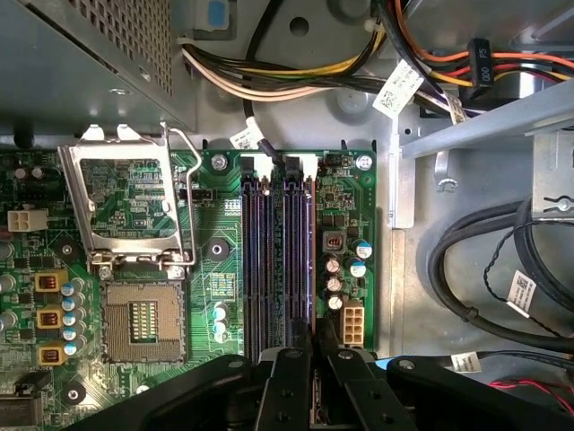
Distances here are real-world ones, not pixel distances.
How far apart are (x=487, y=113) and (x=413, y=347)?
0.143 meters

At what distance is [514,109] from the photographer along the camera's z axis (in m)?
0.095

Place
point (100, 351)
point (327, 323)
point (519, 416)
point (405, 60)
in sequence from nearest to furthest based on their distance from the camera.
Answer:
point (519, 416), point (405, 60), point (327, 323), point (100, 351)

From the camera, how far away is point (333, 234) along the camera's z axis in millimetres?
174

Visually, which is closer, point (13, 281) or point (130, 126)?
point (130, 126)

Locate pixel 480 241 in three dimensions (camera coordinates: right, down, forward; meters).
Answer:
(0.109, 0.012, 0.199)

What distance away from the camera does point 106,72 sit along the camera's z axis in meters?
0.090

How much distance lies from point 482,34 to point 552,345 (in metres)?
0.150

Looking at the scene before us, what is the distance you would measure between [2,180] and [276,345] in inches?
6.21

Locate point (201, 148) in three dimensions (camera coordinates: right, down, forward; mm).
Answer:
(-45, -37, 185)

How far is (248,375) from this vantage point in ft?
0.333

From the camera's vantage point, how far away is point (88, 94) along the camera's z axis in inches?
4.33

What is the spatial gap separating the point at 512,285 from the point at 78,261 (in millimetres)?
229

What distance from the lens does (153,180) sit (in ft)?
0.576

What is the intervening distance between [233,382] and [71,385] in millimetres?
134

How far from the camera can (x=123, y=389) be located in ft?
0.600

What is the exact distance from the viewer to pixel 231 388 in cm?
9.8

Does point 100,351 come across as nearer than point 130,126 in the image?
No

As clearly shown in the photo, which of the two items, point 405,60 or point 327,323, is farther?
point 327,323

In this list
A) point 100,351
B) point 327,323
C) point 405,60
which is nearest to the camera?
point 405,60

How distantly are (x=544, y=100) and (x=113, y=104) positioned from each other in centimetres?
12.8

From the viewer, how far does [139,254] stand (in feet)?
0.564

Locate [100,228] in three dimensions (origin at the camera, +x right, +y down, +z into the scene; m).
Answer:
(-0.094, 0.005, 0.176)
